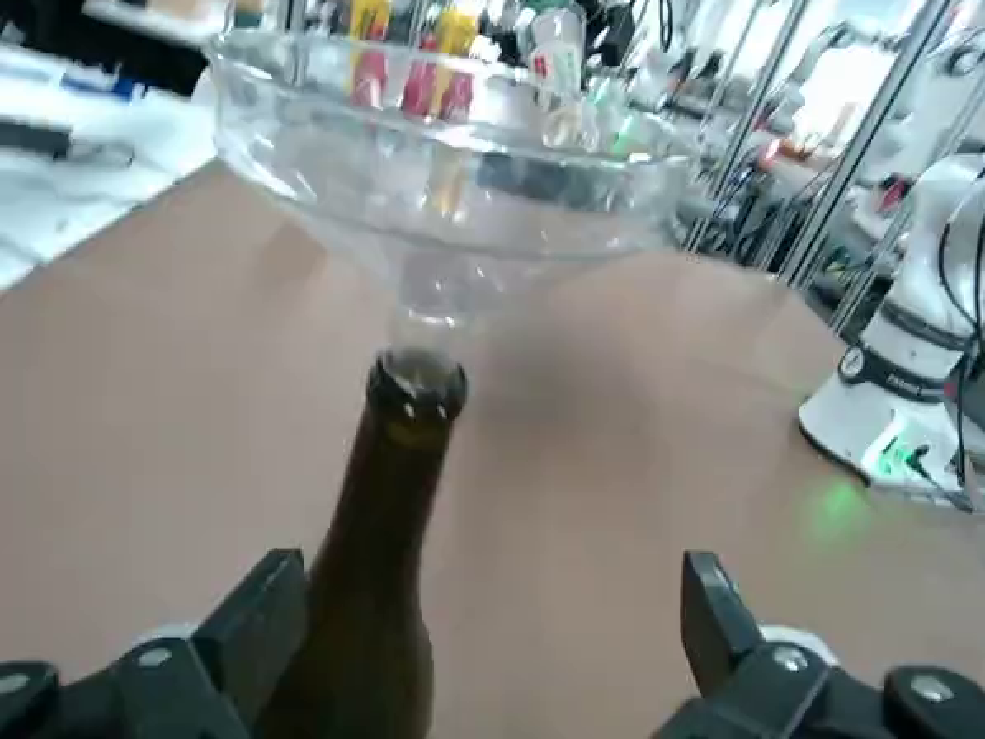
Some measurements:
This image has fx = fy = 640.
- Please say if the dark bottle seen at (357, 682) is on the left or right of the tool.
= left
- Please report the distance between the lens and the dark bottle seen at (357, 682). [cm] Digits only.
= 22
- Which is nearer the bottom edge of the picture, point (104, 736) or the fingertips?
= point (104, 736)
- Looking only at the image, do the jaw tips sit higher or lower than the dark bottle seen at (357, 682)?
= higher
